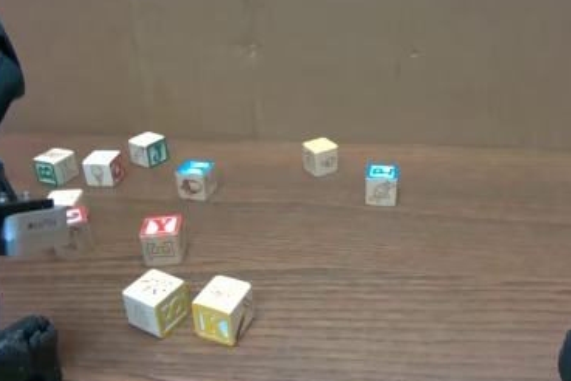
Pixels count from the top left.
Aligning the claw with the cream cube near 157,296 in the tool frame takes 112 mm to the left and 151 mm down.
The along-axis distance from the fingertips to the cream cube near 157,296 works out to 195 mm.
